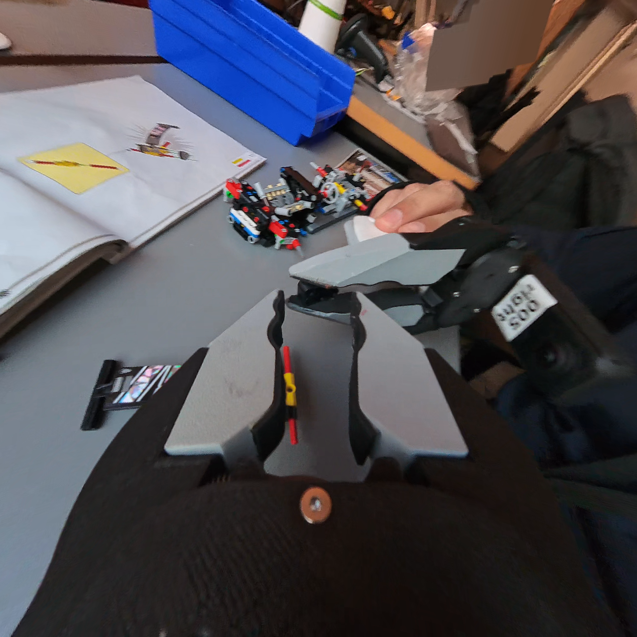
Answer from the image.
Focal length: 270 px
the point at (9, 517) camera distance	11.9 centimeters.
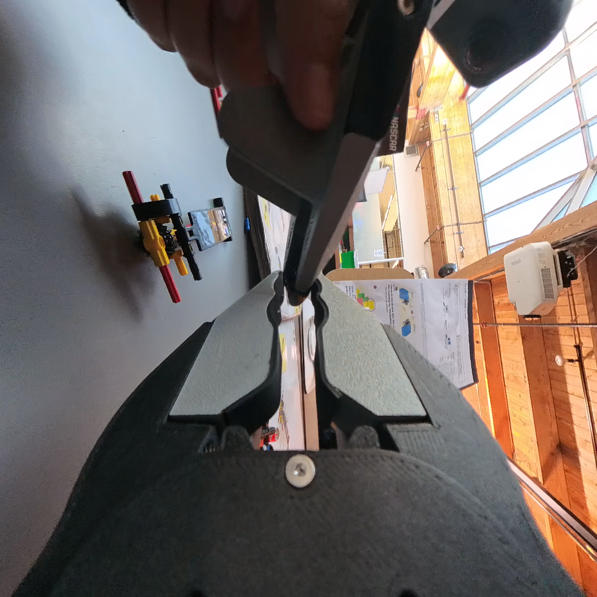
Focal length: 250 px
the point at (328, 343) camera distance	8.6 centimeters.
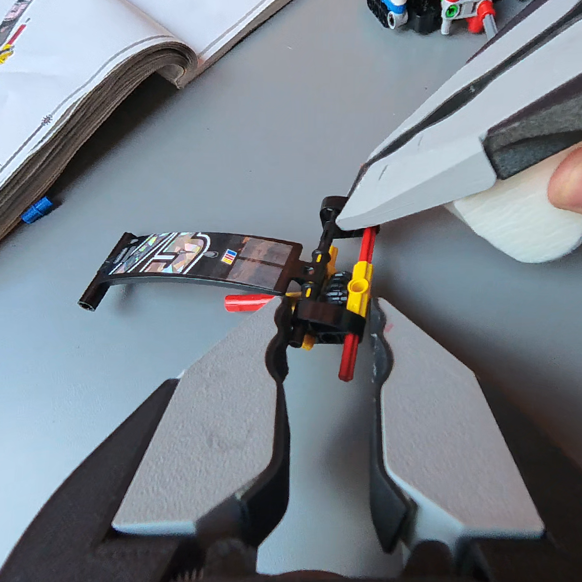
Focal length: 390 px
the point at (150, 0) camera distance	26.6 centimeters.
